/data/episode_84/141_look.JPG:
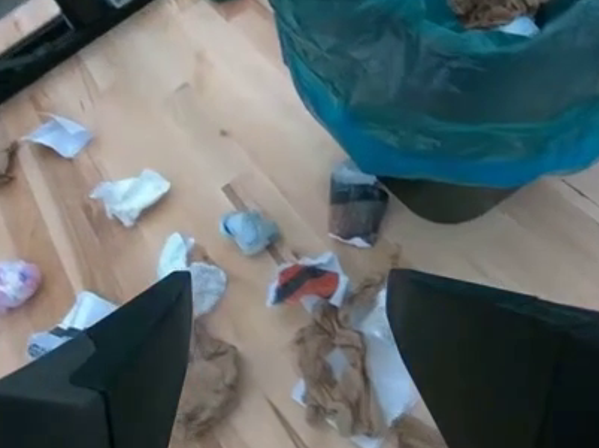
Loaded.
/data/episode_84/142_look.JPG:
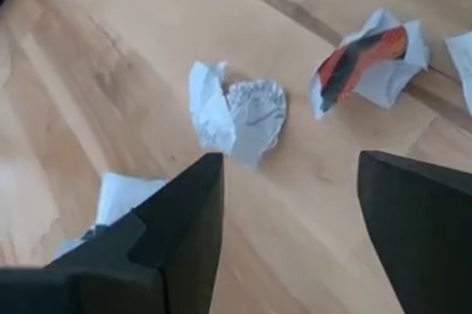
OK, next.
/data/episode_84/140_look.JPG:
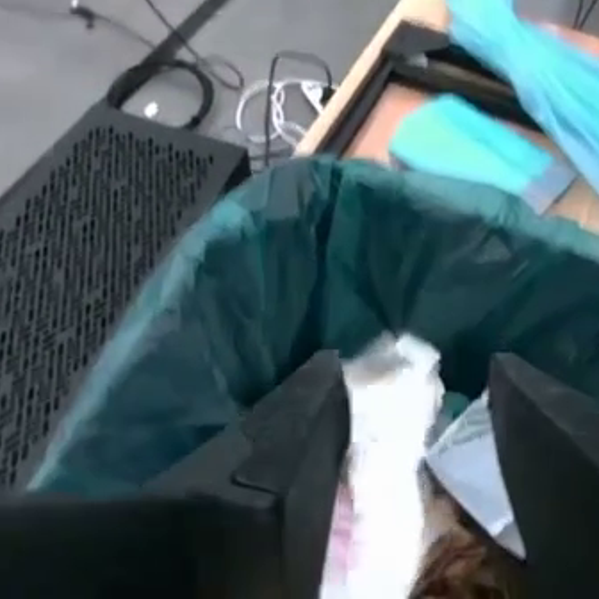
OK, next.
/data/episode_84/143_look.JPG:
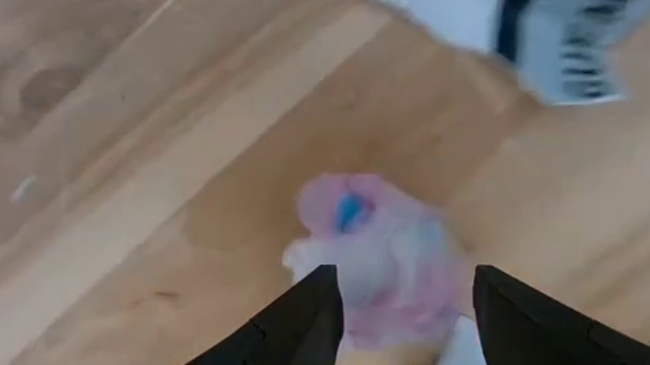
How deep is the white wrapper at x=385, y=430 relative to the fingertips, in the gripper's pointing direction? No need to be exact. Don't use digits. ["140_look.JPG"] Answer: four inches
